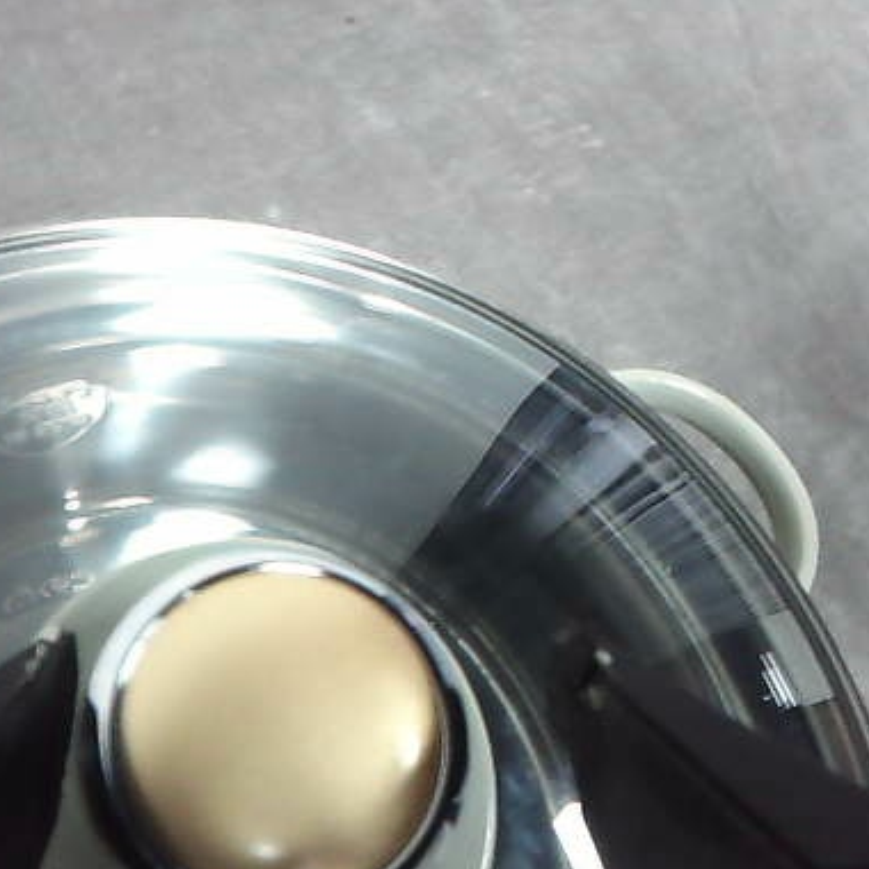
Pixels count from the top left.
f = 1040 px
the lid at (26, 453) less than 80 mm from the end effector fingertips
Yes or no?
No
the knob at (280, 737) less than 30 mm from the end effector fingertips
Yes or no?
Yes
